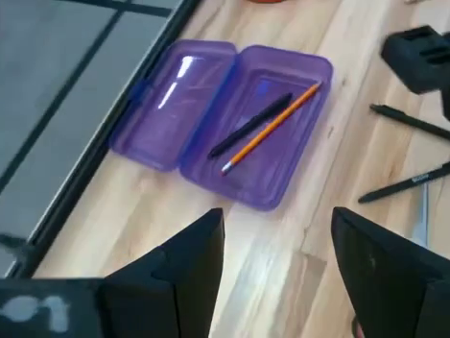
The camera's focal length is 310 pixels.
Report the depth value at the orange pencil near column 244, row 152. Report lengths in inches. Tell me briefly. 16.1 inches from the camera.
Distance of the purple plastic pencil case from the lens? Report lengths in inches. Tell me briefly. Maybe 18.6 inches.
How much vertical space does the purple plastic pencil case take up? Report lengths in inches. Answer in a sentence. I'd say 1.4 inches.
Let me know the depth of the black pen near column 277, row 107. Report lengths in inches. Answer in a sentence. It's 16.9 inches away.
